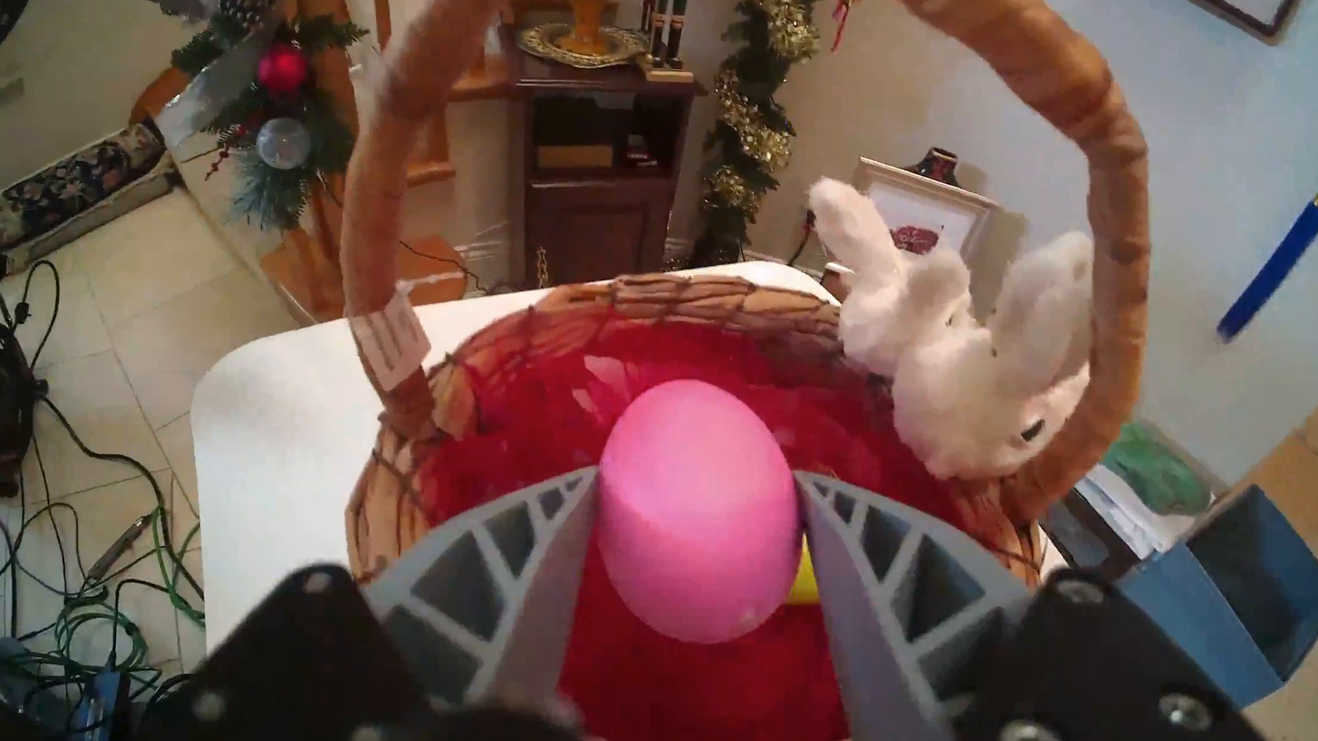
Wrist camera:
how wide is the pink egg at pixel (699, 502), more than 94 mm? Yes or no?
no
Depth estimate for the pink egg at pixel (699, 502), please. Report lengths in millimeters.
102 mm
